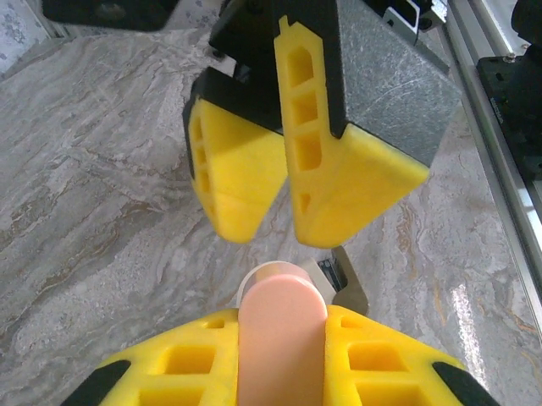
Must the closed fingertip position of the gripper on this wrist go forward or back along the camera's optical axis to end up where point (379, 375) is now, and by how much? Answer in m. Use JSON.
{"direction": "back", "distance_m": 0.034}

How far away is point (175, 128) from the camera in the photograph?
16.68 inches

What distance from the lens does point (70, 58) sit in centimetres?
57.3

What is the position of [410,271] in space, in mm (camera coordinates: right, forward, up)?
(112, 274, -57)

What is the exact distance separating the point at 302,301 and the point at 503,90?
1.392 feet

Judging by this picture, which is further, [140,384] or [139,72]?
[139,72]

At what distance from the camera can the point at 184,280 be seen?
294 millimetres

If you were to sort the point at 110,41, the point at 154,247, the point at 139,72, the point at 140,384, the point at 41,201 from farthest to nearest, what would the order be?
the point at 110,41 → the point at 139,72 → the point at 41,201 → the point at 154,247 → the point at 140,384

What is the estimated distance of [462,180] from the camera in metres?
0.323

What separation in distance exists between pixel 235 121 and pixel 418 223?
217 mm

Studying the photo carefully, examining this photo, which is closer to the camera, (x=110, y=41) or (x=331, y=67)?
(x=331, y=67)

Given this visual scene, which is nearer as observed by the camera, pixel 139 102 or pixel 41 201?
pixel 41 201

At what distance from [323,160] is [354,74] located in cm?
2.2

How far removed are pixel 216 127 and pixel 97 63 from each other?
52.7cm

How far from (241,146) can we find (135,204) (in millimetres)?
245

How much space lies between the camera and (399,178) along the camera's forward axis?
0.089 m

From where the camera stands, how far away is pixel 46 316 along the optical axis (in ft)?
0.945

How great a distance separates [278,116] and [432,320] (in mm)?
195

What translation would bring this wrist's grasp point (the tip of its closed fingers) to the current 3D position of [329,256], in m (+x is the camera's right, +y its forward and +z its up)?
(0.046, 0.197, -0.011)

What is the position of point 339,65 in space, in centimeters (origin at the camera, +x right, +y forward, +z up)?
(1.5, 7.8, 3.2)

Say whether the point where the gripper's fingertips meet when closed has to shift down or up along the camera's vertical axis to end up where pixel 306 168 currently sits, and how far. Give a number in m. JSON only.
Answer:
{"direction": "up", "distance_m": 0.045}

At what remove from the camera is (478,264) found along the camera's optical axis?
0.890 feet

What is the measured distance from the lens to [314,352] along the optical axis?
3.07 inches

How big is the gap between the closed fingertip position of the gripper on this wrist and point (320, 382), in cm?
1.9

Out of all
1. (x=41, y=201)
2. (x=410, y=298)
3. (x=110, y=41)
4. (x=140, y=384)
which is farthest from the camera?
(x=110, y=41)

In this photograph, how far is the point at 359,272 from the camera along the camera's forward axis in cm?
27.9

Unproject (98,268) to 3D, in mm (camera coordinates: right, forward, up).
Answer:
(-166, 311, -61)
